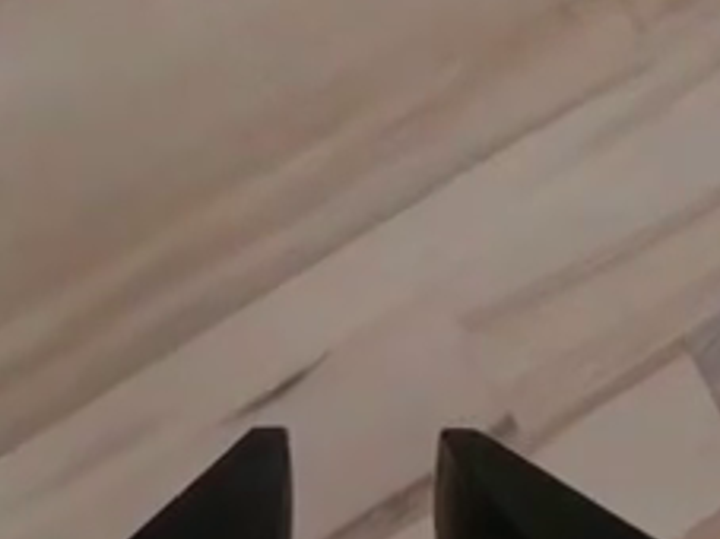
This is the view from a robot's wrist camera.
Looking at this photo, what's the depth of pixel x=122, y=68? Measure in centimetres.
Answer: 24.5 centimetres or so.
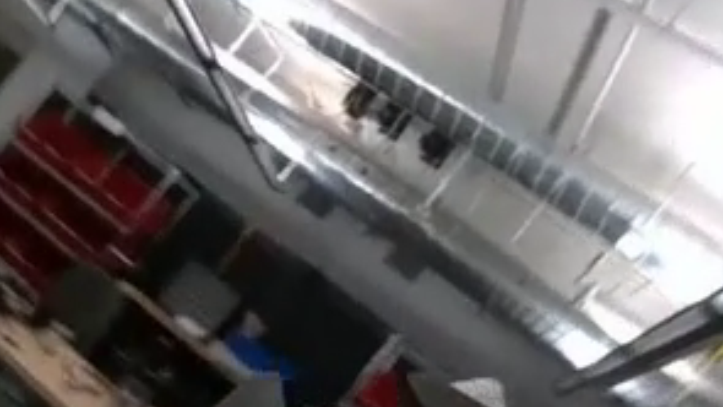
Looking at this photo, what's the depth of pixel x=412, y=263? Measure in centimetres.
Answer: 483.4 centimetres or so.
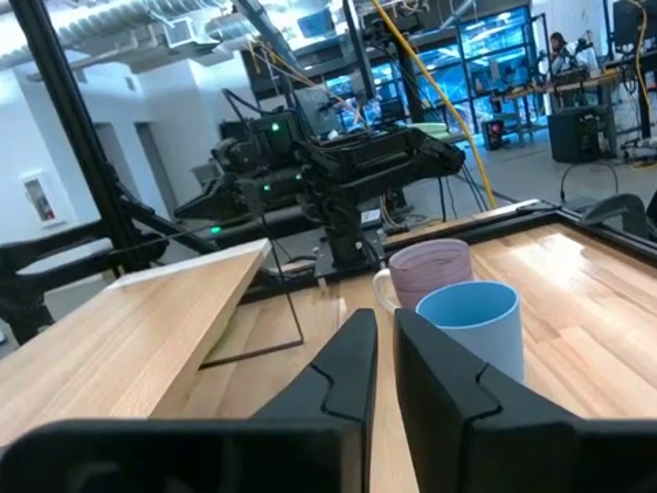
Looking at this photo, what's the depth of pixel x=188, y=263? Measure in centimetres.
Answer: 53.1 centimetres or so.
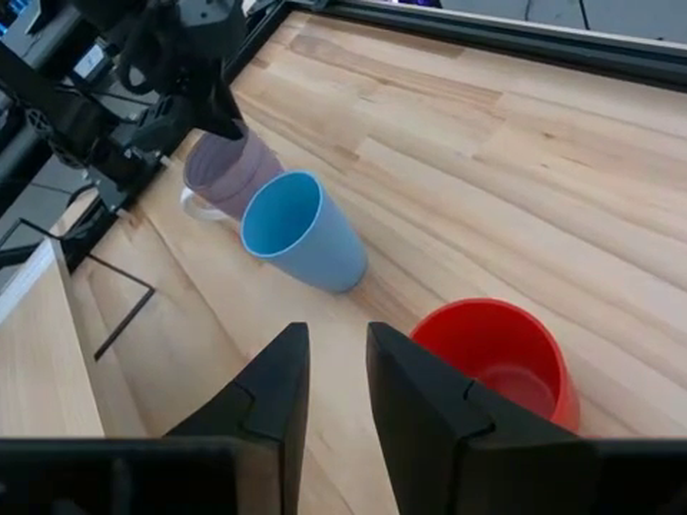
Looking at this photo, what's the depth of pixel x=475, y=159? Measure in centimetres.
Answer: 42.3 centimetres or so.
